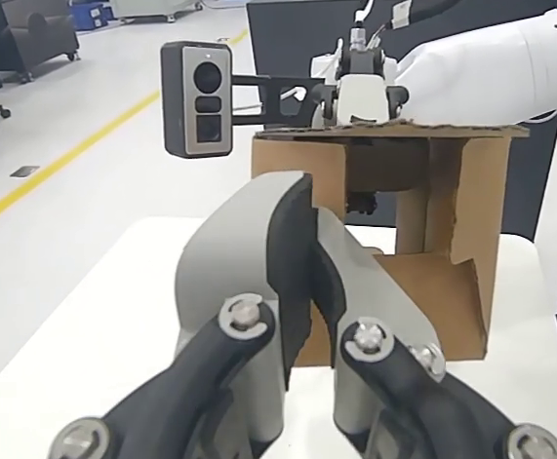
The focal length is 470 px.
Tell me how far into the scene pixel (215, 146) sits, measured from the camera. Give it in inches. Digits only.
10.9
Estimate the camera's range to pixel (31, 47). Give it in inches. Digits only.
152.2
Depth check: is pixel (1, 57) in front of pixel (410, 402) from the camera's point of view? Answer yes or no.
No
I'd like the distance from the camera to pixel (526, 57). Give it in inches. Digits only.
14.1
Measure how far pixel (1, 57) and pixel (518, 387) are from each other. Give it in inches. Digits only.
171.5
Pixel (112, 13) is it farther from camera than pixel (518, 387)? Answer yes or no.
Yes
Tell me how far it is between pixel (31, 47) and pixel (112, 13). Give it in inches. Digits only.
76.1
